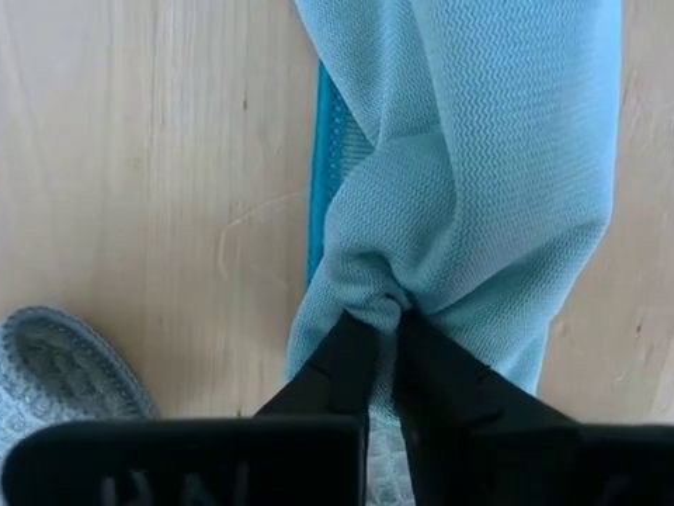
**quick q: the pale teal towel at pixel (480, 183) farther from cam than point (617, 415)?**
No.

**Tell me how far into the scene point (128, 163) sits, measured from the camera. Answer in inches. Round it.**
Depth: 5in.

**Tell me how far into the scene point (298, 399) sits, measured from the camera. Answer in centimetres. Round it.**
Looks like 6cm.

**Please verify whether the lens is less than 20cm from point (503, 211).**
Yes.

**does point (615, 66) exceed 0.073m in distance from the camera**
Yes.

